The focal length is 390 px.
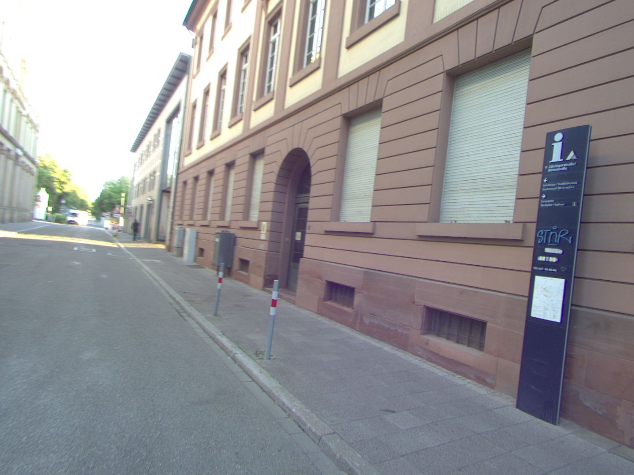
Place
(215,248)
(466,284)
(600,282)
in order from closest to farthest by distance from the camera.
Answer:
1. (600,282)
2. (466,284)
3. (215,248)

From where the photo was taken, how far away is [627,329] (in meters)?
3.68

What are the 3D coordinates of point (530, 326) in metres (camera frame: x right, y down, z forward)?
(2.21, 0.89, 4.15)

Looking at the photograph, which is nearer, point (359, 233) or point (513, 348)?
point (513, 348)

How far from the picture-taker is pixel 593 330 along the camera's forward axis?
389 centimetres

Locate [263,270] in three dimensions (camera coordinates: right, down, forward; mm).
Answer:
(-1506, 891, 10893)

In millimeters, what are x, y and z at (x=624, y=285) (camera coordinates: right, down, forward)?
(2847, 431, 3768)

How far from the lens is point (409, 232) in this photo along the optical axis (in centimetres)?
624

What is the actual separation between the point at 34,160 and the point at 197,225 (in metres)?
40.8

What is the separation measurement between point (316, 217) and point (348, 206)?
3.12 ft

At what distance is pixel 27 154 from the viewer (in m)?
39.6

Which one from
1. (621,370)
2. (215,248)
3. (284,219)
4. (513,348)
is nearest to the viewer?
(621,370)

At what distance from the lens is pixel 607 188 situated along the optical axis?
157 inches

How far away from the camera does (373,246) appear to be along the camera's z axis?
695cm

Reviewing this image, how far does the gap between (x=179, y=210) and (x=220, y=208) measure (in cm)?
828

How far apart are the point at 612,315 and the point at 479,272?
1.49m

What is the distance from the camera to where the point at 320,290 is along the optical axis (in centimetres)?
822

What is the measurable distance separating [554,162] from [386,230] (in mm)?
2894

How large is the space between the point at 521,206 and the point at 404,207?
192cm

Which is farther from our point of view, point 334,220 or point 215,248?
point 215,248

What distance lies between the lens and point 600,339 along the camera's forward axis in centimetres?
385

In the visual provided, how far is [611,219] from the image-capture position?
3.93m

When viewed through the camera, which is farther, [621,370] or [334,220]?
[334,220]
